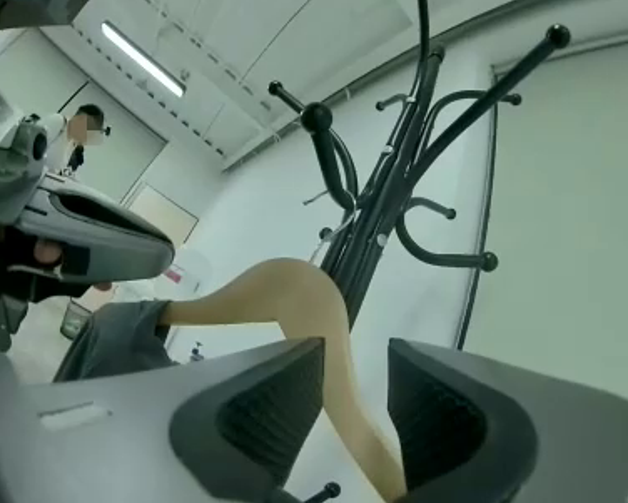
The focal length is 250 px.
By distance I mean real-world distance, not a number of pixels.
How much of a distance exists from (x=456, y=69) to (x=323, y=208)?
0.898 meters

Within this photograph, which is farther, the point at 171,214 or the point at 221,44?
the point at 171,214

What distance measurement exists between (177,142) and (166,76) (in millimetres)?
1768

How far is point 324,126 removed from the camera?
0.154 m

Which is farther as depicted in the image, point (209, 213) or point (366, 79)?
point (209, 213)

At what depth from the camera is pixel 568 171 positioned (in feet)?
1.590

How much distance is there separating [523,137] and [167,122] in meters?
4.609

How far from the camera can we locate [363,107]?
4.474 feet

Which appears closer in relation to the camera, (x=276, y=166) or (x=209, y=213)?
(x=276, y=166)

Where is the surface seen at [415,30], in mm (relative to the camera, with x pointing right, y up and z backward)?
(503, 1179, -969)

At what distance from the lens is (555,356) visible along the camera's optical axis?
0.389 m

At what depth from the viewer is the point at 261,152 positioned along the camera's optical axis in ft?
9.722

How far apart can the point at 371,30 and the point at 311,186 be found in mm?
1126

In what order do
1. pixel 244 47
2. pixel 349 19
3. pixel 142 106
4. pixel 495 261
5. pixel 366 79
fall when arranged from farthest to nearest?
pixel 142 106
pixel 244 47
pixel 366 79
pixel 349 19
pixel 495 261

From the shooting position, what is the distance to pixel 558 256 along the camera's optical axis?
0.455 m

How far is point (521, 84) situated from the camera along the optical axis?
27.95 inches

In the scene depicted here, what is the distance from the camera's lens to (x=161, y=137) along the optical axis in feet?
12.005

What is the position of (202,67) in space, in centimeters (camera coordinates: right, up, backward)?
(-118.0, 176.3, -207.1)

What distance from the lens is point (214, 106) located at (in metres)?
2.851

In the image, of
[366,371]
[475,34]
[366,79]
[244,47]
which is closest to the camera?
[366,371]

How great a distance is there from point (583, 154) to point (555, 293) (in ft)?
1.486

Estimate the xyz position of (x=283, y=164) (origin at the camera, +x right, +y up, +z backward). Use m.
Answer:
(-0.263, 0.694, -1.971)

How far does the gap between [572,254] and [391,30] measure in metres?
1.585
